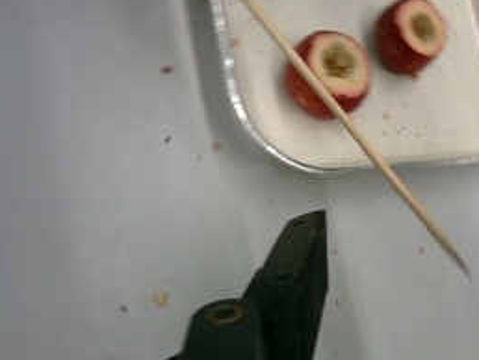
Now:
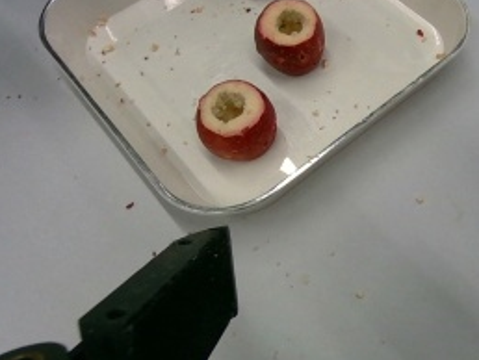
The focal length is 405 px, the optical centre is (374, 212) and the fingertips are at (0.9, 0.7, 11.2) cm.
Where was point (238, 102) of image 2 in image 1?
[342, 62]
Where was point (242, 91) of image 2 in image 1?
[357, 58]
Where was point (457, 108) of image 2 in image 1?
out of view
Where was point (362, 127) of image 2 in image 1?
[426, 166]
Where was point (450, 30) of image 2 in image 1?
out of view
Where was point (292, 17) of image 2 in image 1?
[424, 23]
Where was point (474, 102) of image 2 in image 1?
out of view
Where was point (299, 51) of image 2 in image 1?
[415, 58]
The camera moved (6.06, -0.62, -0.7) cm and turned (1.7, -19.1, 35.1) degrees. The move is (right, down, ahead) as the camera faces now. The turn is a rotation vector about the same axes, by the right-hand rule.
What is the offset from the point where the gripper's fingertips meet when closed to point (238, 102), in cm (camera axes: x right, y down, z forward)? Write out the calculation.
Match in image 1: (342, 62)
Lens distortion: small
Without the rotation = (342, 62) rotated by (-1.7, 19.1, -35.1) degrees = (393, 81)
Disparity in x = 393 - 238 = 155 px
Pixels from centre = 393 - 374 = 19 px
Depth = (focal length * move right - pixels from centre * move ahead) / disparity = (405 * 6.06 - 19 * (-0.7)) / 155 = (2454.3 - (-13.3)) / 155 = 2467.6 / 155 = 15.9 cm
Right of the camera = (x - centre x) * depth / focal length = (238 - 374) * 15.9 / 405 = -5.3 cm
Down from the camera = (y - centre y) * depth / focal length = (102 - 212) * 15.9 / 405 = -4.3 cm
From the fingertips = (right, down, depth) - fingertips = (-5.3, -4.3, 15.9) - (0.9, 0.7, 11.2) = (-6.2, -5.0, 4.7) cm
Between the fingers? no
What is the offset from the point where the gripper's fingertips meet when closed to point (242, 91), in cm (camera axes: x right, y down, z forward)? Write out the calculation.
Match in image 1: (357, 58)
Lens distortion: small
Without the rotation = (357, 58) rotated by (-1.7, 19.1, -35.1) degrees = (402, 68)
Disparity in x = 402 - 242 = 160 px
Pixels from centre = 402 - 374 = 28 px
Depth = (focal length * move right - pixels from centre * move ahead) / disparity = (405 * 6.06 - 28 * (-0.7)) / 160 = (2454.3 - (-19.6)) / 160 = 2473.9 / 160 = 15.5 cm
Right of the camera = (x - centre x) * depth / focal length = (242 - 374) * 15.5 / 405 = -5.1 cm
Down from the camera = (y - centre y) * depth / focal length = (91 - 212) * 15.5 / 405 = -4.6 cm
From the fingertips = (right, down, depth) - fingertips = (-5.1, -4.6, 15.5) - (0.9, 0.7, 11.2) = (-6.0, -5.3, 4.3) cm
Between the fingers? no
